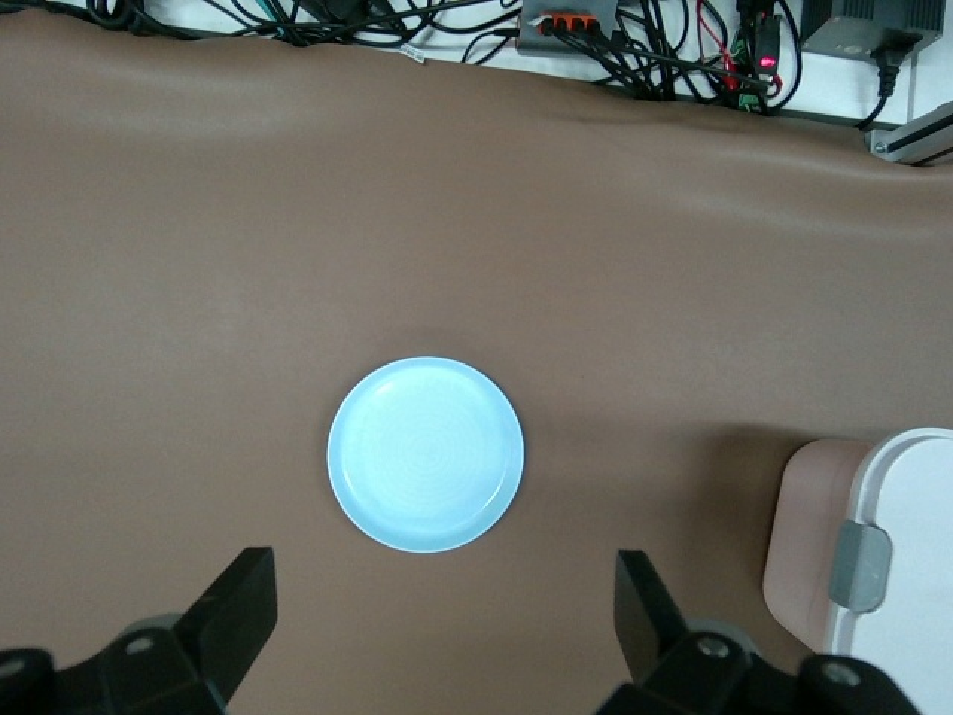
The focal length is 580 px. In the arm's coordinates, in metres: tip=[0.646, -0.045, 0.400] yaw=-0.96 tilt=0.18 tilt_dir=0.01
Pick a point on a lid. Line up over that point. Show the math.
Lid: pixel (891, 580)
Going straight down, the gripper lands at: (431, 451)
Offset right in the image ~ 0.350 m
Offset up in the image ~ -0.094 m
Image right, in the arm's axes = (cos(yaw), sin(yaw)) = (cos(-0.96), sin(-0.96)) = (0.574, -0.819)
Image up, in the arm's axes = (-sin(yaw), cos(yaw)) = (0.819, 0.574)
Move = offset right * image right + offset up * image up = 0.350 * (0.574, -0.819) + (-0.094) * (0.819, 0.574) = (0.124, -0.341) m
Goal = tip + move = (0.646, -0.045) + (0.124, -0.341) = (0.770, -0.386) m
Length of the move = sqrt(0.124**2 + (-0.341)**2) = 0.363 m
Lined up before the move (within 0.02 m)? 0.363 >= 0.02, so no
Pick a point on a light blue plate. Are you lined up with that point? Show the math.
Light blue plate: pixel (425, 443)
Going straight down, the gripper lands at: (431, 451)
Offset right in the image ~ -0.006 m
Offset up in the image ~ 0.009 m
Image right, in the arm's axes = (cos(yaw), sin(yaw)) = (cos(-0.96), sin(-0.96)) = (0.574, -0.819)
Image up, in the arm's axes = (-sin(yaw), cos(yaw)) = (0.819, 0.574)
Move = offset right * image right + offset up * image up = -0.006 * (0.574, -0.819) + 0.009 * (0.819, 0.574) = (0.004, 0.010) m
Goal = tip + move = (0.646, -0.045) + (0.004, 0.010) = (0.650, -0.035) m
Length of the move = sqrt(0.004**2 + 0.010**2) = 0.011 m
Lined up (within 0.02 m)? 0.011 < 0.02, so yes
